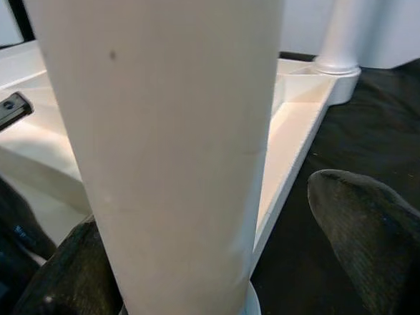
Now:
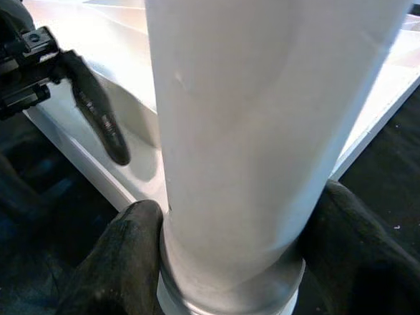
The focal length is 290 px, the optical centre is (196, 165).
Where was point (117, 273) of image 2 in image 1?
on the gripper
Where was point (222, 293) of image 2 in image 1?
out of view
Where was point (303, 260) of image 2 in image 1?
on the gripper
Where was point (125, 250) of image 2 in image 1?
on the gripper
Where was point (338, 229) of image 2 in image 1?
on the gripper
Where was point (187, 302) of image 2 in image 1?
out of view
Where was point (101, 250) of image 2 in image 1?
on the gripper
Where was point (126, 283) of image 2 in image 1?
on the gripper
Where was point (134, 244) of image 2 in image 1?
on the gripper
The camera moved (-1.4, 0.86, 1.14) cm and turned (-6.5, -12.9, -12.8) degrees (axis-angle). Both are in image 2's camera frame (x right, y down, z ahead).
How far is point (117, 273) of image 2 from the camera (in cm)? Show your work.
In image 1: it moves with the camera, so can't triangulate
Depth ≈ 6.0 cm
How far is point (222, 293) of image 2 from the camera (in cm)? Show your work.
In image 1: out of view, so can't triangulate
Depth ≈ 7.6 cm
